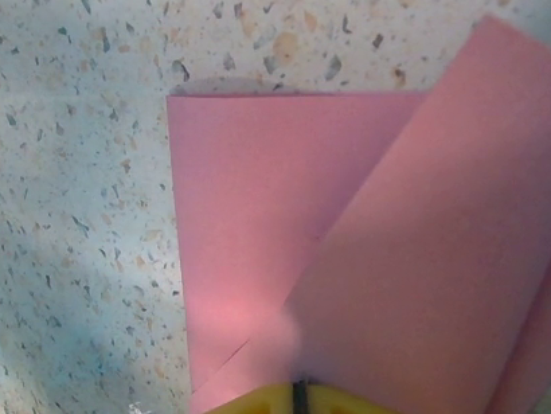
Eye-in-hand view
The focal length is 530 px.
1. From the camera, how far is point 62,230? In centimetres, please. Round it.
13cm
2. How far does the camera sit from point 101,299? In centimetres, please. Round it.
13cm
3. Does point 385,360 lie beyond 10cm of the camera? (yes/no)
no
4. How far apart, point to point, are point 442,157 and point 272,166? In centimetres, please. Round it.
3cm
